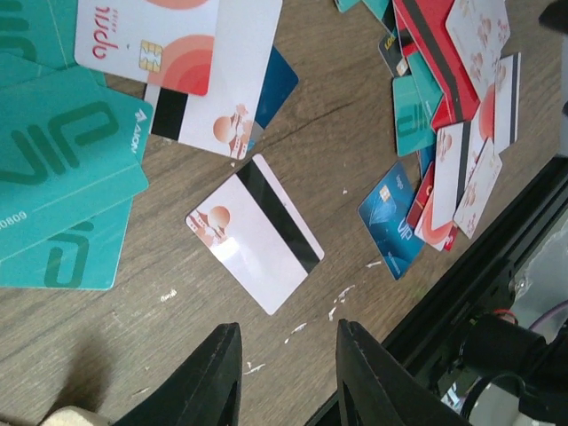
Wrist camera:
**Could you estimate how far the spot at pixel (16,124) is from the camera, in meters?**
0.126m.

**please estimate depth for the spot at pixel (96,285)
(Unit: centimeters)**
15.3cm.

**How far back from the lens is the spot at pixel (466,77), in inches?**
11.0in.

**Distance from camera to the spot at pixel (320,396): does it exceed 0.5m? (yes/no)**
No.

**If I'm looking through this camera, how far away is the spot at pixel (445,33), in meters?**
0.253m.

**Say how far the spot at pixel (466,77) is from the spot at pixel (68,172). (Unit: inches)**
11.4in.

